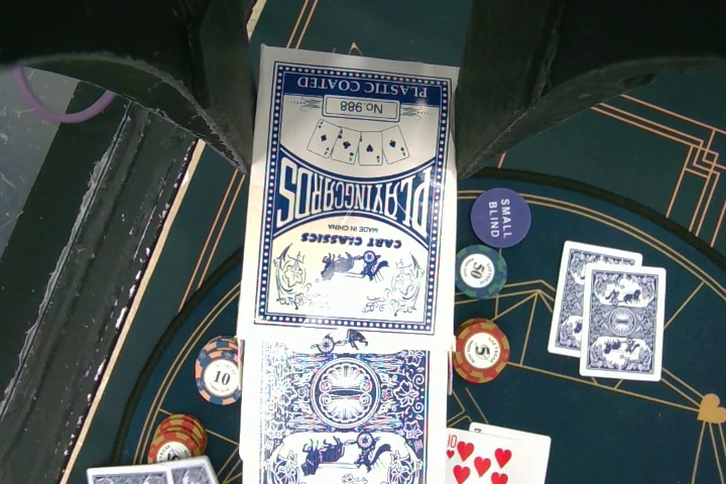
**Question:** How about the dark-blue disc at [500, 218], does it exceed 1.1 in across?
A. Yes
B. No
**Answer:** A

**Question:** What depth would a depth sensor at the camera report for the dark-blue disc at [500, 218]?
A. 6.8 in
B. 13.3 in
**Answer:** B

